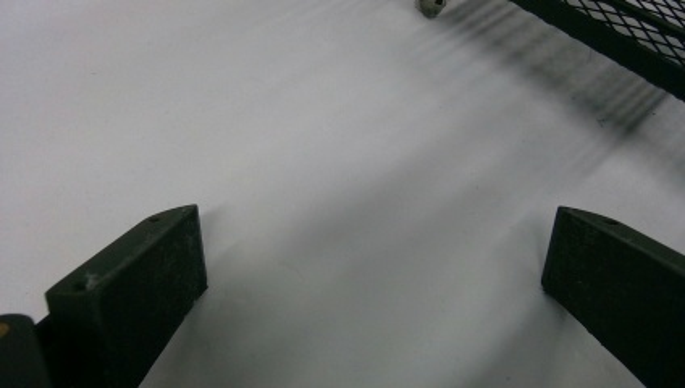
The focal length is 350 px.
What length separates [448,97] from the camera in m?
0.166

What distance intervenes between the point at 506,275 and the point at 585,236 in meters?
0.048

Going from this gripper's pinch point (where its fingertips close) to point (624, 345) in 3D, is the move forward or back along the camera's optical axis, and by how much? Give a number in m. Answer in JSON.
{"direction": "back", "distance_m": 0.036}

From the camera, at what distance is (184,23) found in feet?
0.590

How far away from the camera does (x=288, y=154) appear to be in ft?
0.483

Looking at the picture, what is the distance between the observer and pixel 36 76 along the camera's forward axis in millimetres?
160

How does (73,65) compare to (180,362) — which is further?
(73,65)

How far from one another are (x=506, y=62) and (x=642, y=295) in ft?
0.464

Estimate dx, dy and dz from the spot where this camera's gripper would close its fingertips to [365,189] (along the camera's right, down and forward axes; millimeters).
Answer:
(-1, -8, 29)

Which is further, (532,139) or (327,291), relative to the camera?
(532,139)

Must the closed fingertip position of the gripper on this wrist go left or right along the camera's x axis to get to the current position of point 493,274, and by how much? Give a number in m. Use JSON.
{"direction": "right", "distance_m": 0.046}

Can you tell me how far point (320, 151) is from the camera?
14.9 centimetres

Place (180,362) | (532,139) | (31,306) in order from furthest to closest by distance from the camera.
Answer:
(532,139)
(31,306)
(180,362)

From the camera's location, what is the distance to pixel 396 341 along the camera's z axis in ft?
0.385

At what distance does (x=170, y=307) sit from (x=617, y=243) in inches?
3.97

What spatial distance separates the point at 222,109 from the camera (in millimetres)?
155

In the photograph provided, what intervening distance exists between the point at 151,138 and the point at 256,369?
10.2 cm

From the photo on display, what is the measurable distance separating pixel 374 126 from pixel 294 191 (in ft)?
0.154

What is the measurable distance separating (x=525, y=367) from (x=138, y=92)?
190mm

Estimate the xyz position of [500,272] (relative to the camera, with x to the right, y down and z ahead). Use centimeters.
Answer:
(5.9, 2.9, 13.0)

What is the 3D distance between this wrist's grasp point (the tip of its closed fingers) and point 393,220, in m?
0.026

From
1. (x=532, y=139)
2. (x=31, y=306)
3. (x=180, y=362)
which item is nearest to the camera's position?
(x=180, y=362)

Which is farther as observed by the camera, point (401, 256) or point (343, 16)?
point (343, 16)

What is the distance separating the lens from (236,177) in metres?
0.141

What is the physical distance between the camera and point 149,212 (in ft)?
0.433

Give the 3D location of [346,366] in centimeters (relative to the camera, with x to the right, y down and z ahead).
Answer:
(0.2, 5.6, 11.3)

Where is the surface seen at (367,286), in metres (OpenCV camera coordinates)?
(0.010, 0.033, 0.125)
